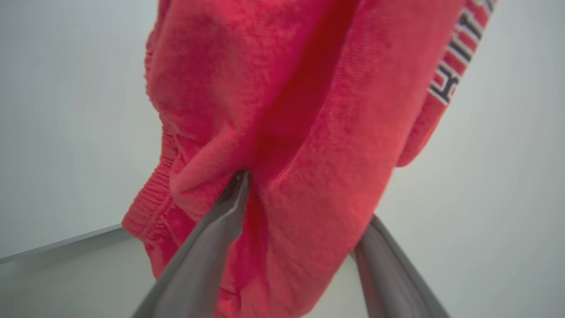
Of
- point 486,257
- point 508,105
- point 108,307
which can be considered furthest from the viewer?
point 108,307

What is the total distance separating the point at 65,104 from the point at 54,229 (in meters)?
0.260

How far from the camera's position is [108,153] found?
444mm

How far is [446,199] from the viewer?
43.5 centimetres

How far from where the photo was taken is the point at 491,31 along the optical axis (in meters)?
0.347

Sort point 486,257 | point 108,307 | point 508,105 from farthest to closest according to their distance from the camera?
point 108,307
point 486,257
point 508,105

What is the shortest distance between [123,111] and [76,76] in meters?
0.096

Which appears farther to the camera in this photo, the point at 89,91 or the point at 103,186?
the point at 103,186

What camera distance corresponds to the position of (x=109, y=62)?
1.329ft

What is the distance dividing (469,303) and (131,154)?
0.779 m

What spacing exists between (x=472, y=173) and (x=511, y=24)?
258 mm

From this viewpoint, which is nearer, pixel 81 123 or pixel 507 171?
pixel 507 171

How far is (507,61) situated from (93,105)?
751 millimetres

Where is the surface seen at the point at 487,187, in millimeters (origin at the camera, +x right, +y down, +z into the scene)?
(377, 53, 382)

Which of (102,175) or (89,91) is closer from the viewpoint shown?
(89,91)

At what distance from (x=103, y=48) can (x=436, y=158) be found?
0.694m

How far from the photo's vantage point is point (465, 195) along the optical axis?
16.11 inches

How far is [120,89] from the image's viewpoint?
1.413ft

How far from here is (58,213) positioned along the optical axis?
420 mm

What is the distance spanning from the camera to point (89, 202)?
0.452 metres

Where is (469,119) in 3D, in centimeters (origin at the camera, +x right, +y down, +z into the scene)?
(34.9, -7.2, 38.9)

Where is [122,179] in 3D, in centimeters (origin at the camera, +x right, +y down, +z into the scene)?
(-34.9, 4.6, 46.2)

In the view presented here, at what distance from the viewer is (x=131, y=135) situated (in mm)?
465
